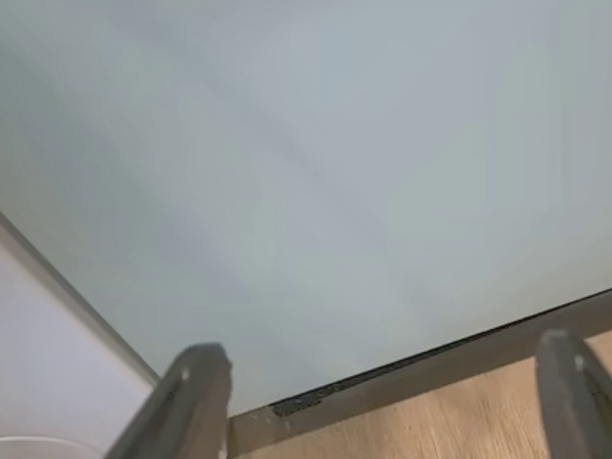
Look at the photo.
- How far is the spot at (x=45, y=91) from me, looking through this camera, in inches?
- Around 10.9 in.
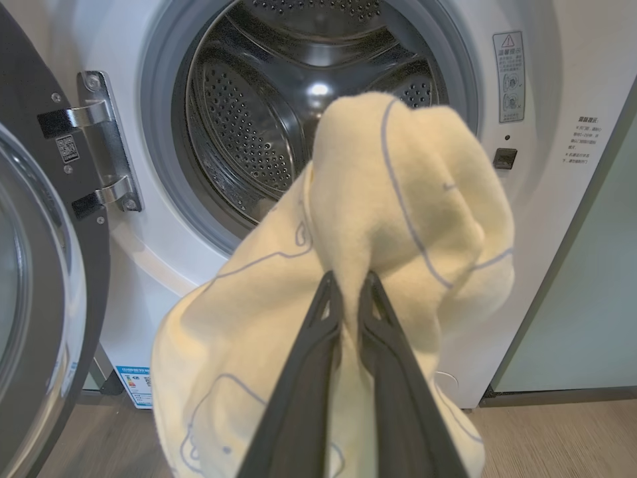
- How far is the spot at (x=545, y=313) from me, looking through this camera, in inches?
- Around 16.6 in.
